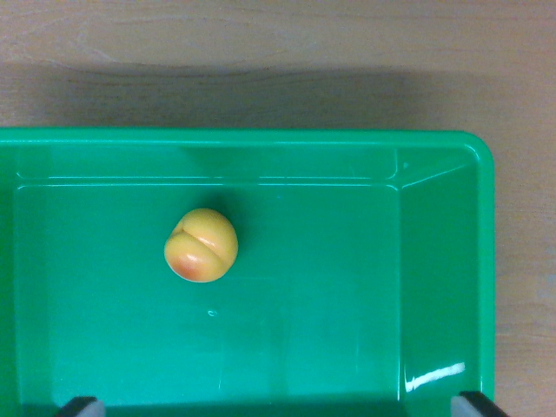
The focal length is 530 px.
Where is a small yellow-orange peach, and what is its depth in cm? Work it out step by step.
Location: (201, 245)
Opposite edges: (182, 277), (223, 216)
Apparent size = sqrt((223 - 182)^2 + (277 - 216)^2) = 73 px
True size ≈ 6.1 cm
Depth = focal length * true size / apparent size = 530 * 6.1 / 73 = 44.3 cm
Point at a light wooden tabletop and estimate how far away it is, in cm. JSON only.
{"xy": [278, 52], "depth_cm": 48.2}
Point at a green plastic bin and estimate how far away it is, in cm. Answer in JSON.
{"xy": [443, 226], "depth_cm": 41.4}
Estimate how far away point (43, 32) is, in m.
0.471
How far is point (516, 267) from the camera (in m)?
0.502
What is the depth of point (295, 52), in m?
0.483
